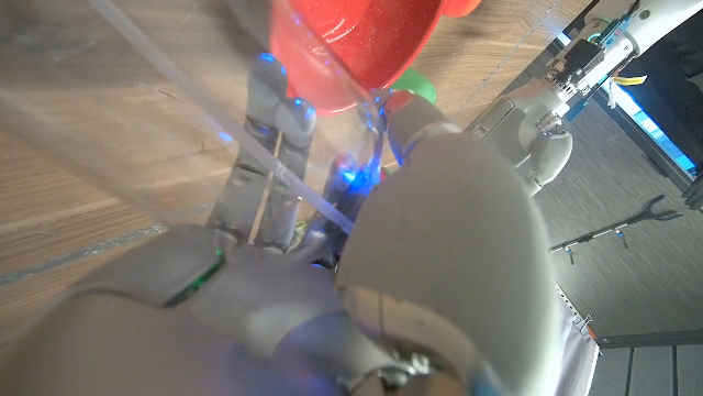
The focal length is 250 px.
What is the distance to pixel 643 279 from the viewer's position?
164.9 centimetres

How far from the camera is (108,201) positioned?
260 mm

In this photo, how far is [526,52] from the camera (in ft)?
2.093

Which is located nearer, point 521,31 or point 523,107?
point 523,107

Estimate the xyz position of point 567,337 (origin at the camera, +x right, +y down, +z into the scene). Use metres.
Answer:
(0.754, 0.429, 0.877)

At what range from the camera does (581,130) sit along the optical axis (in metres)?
1.658

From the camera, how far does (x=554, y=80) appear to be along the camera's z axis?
1.239 feet

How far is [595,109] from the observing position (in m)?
1.583

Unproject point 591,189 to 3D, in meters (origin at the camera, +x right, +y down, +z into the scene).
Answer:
(1.635, -0.109, 1.706)

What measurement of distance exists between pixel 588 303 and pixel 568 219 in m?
0.637

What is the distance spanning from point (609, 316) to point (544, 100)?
91.75 inches

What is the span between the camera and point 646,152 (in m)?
1.487

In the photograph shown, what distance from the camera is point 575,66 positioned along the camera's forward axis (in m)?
0.350

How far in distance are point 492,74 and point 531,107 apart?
27.4cm

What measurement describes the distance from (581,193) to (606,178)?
152 mm

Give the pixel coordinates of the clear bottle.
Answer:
[166,110]

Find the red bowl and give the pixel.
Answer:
(363, 45)

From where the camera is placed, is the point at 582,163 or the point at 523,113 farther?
the point at 582,163
